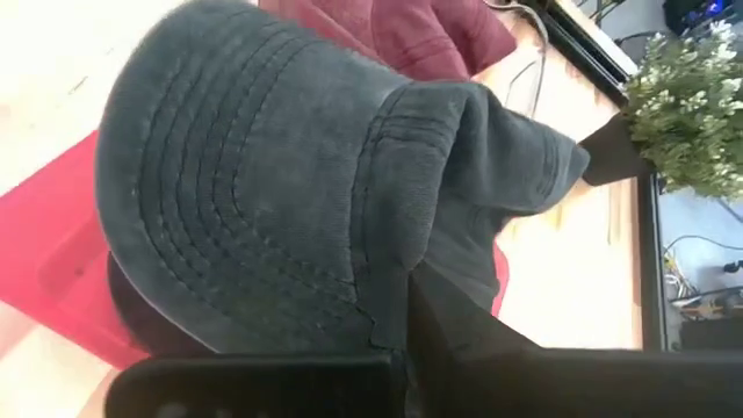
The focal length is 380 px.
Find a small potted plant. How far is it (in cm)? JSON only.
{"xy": [675, 132], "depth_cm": 37.7}
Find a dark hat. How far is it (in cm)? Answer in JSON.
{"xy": [287, 158], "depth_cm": 11.4}
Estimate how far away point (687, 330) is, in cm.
201.5
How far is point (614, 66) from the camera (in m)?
0.644
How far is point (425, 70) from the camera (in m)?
0.272
